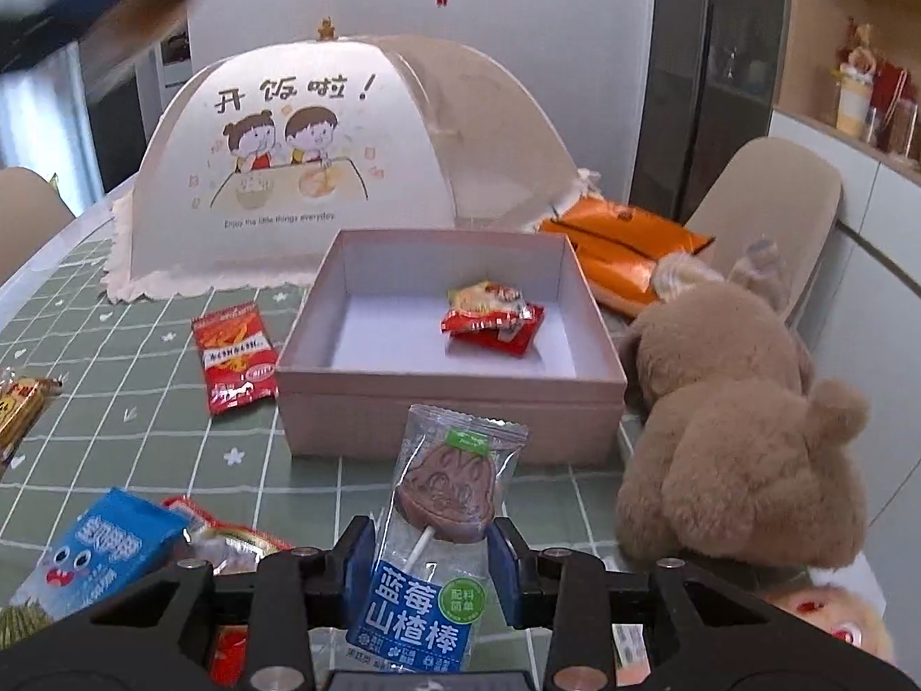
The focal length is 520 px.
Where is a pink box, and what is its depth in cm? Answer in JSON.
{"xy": [368, 351], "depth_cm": 39.7}
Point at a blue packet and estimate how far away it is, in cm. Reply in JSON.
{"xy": [122, 538], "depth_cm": 22.8}
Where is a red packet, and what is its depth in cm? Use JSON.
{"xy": [237, 354], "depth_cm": 38.3}
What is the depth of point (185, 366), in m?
0.389
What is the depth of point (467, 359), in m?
0.390
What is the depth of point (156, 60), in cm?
315.3
